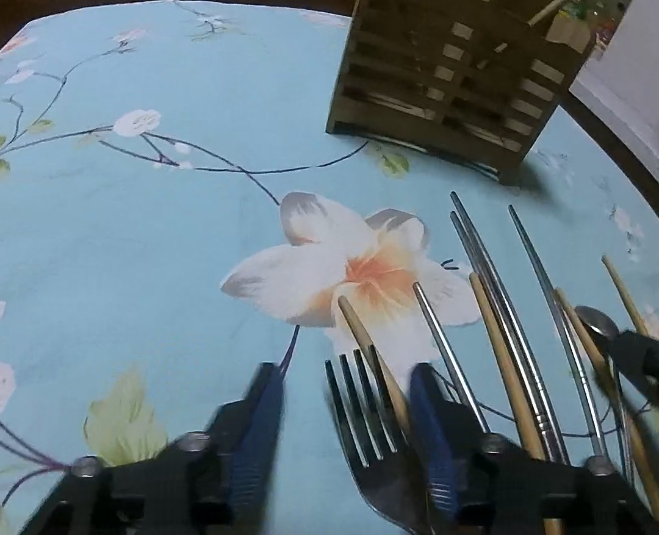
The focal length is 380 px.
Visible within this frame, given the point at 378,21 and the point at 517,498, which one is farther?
the point at 378,21

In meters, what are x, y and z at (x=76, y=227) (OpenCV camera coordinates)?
(-0.115, -0.019, 0.143)

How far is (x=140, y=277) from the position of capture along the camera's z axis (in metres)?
0.137

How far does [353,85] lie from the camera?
0.212m

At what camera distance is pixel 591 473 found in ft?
0.191

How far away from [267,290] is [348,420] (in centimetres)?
5.9

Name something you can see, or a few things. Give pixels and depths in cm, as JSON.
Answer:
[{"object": "fork", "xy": [367, 426], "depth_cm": 12.3}, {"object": "floral tablecloth", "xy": [117, 219], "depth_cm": 15.2}, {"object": "wooden holder", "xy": [453, 78], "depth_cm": 20.2}]

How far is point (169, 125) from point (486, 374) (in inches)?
8.60

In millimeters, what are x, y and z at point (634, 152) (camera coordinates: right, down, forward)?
(441, -172, 395)

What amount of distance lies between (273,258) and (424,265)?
0.072 meters

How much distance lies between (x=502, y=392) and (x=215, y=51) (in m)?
0.336

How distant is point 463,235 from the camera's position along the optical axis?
0.660 feet

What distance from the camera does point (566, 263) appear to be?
0.215 metres

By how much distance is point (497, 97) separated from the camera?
20.7 cm

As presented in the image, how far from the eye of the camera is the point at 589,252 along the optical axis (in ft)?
0.761

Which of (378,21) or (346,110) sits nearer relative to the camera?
(378,21)

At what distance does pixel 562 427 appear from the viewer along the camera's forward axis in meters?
0.138

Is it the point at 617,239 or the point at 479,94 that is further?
the point at 617,239
